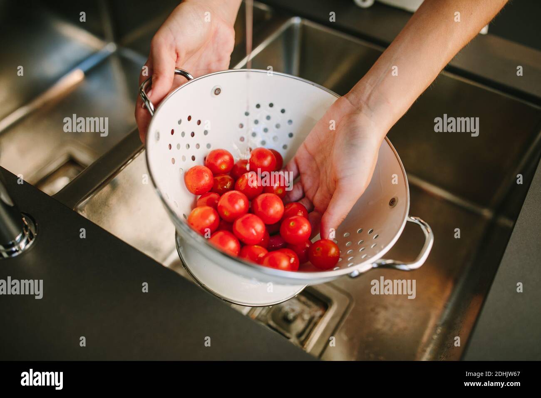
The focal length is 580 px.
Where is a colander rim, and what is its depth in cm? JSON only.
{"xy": [252, 266], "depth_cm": 44.2}
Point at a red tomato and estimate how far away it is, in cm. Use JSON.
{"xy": [278, 261], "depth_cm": 52.4}
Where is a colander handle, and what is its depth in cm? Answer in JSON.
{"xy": [421, 254], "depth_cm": 49.3}
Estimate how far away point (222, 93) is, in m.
0.596
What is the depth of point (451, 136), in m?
0.713
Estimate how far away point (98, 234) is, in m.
0.508
